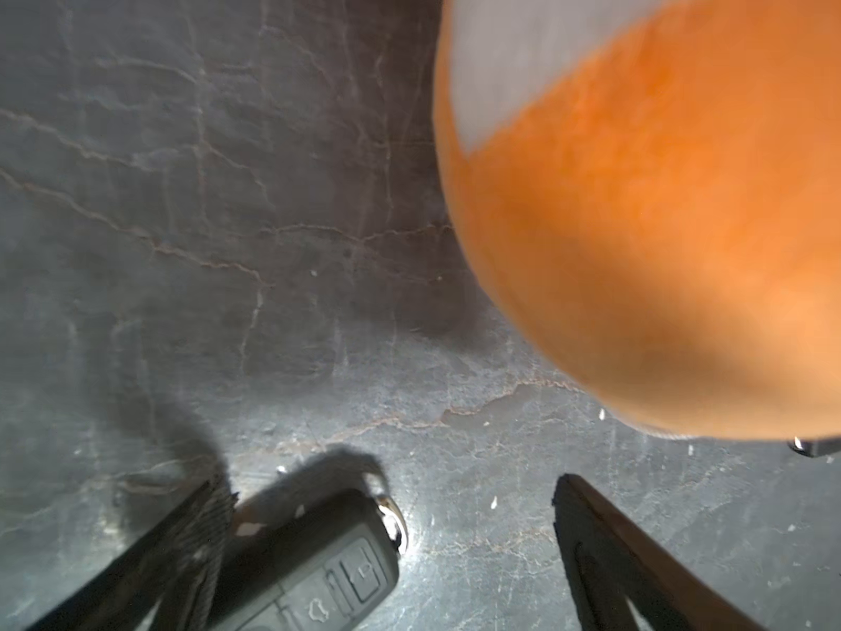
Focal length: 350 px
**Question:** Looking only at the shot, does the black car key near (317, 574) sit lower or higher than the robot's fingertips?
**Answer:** lower

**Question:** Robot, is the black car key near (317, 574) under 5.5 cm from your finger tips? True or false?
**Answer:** true

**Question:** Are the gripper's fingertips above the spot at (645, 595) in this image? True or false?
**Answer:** true

